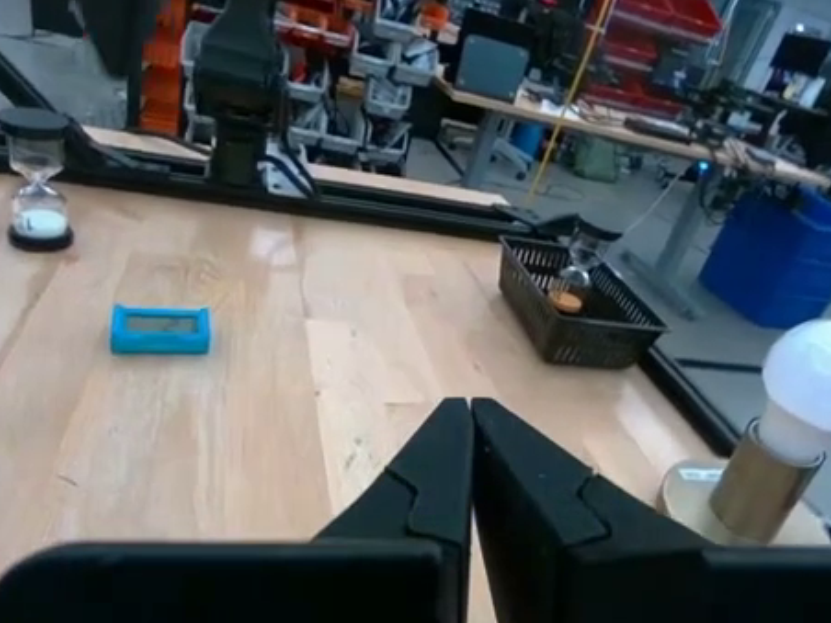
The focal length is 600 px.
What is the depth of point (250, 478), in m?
0.328
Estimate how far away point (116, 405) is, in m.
0.348
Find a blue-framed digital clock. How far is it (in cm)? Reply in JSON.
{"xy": [155, 331], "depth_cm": 39.3}
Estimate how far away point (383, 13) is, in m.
1.984
